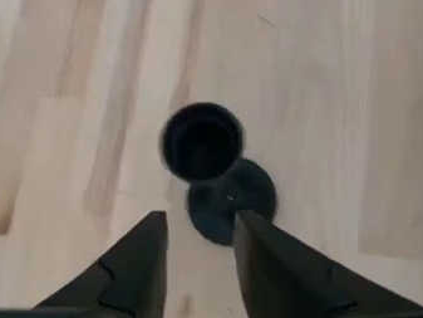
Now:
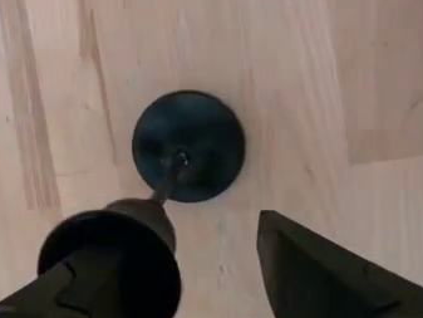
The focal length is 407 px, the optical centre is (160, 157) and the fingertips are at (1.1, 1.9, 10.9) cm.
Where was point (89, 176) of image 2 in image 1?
[144, 201]
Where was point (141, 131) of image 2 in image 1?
[199, 178]
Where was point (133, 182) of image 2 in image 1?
[177, 217]
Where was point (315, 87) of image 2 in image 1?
[343, 184]
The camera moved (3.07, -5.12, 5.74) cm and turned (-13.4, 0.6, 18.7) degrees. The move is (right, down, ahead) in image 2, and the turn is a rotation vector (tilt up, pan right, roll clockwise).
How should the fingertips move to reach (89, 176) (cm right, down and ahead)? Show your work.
In image 1: (144, 201)
Lens distortion: small
Corrected for the turn = (144, 201) rotated by (13.4, -0.6, -18.7) degrees = (139, 111)
Parallax in y = 111 - 176 = -65 px
Pixels from centre = 111 - 157 = -46 px
Depth = (focal length * move down - pixels from centre * move ahead) / parallax = (407 * (-5.12) - (-46) * 5.74) / (-65) = (-2083.84 - (-264.04)) / (-65) = -1819.8 / (-65) = 28.0 cm
Right of the camera = (x - centre x) * depth / focal length = (89 - 160) * 28.0 / 407 = -4.9 cm
Down from the camera = (y - centre y) * depth / focal length = (176 - 157) * 28.0 / 407 = 1.3 cm
Offset = (right, down, depth) - fingertips = (-4.9, 1.3, 28.0) - (1.1, 1.9, 10.9) = (-6.0, -0.6, 17.1) cm
Would the fingertips close on that exact spot? no
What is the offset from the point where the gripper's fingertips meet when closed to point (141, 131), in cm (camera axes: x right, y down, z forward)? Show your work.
In image 1: (199, 178)
Lens distortion: small
Corrected for the turn = (199, 178) rotated by (13.4, -0.6, -18.7) degrees = (185, 70)
Parallax in y = 70 - 131 = -61 px
Pixels from centre = 70 - 157 = -87 px
Depth = (focal length * move down - pixels from centre * move ahead) / parallax = (407 * (-5.12) - (-87) * 5.74) / (-61) = (-2083.84 - (-499.38)) / (-61) = -1584.46 / (-61) = 26.0 cm
Right of the camera = (x - centre x) * depth / focal length = (141 - 160) * 26.0 / 407 = -1.2 cm
Down from the camera = (y - centre y) * depth / focal length = (131 - 157) * 26.0 / 407 = -1.7 cm
Offset = (right, down, depth) - fingertips = (-1.2, -1.7, 26.0) - (1.1, 1.9, 10.9) = (-2.3, -3.6, 15.1) cm
Would the fingertips close on that exact spot? no
